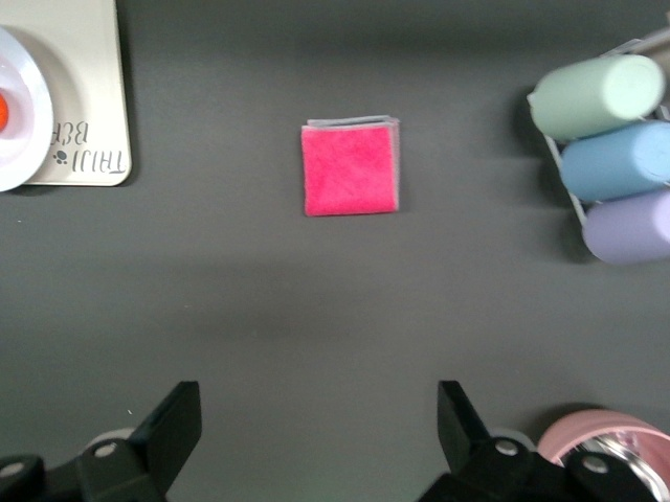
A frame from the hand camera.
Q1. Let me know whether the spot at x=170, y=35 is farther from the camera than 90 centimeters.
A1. no

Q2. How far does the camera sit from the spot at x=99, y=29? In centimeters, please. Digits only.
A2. 52.1

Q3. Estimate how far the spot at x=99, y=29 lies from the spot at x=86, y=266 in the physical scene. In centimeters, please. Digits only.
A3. 32.6

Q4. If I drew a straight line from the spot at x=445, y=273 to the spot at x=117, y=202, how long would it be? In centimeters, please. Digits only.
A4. 46.9

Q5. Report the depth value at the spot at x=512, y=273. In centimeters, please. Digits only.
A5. 54.1

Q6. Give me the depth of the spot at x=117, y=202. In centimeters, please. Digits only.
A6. 57.1

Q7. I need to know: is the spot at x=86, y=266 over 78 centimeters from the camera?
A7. no

